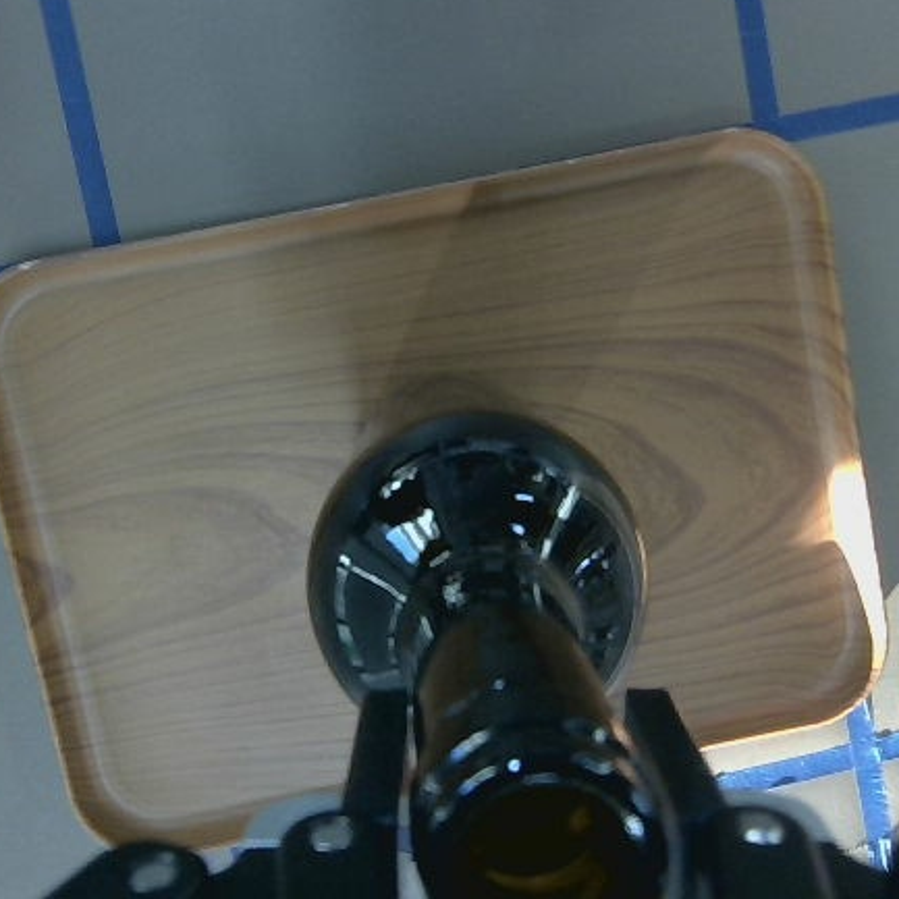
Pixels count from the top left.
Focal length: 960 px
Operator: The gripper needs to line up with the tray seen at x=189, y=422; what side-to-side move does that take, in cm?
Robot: Close to 10.5 cm left.
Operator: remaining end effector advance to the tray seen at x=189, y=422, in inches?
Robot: Around 7.7 in forward.
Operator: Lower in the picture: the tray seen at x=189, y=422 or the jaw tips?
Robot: The jaw tips are lower in the picture.
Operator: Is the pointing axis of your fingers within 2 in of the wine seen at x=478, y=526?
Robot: Yes.
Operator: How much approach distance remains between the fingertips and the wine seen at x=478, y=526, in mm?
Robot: 38 mm.
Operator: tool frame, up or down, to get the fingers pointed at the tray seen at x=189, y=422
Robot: Move up.
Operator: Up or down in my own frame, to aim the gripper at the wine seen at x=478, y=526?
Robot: Go up.
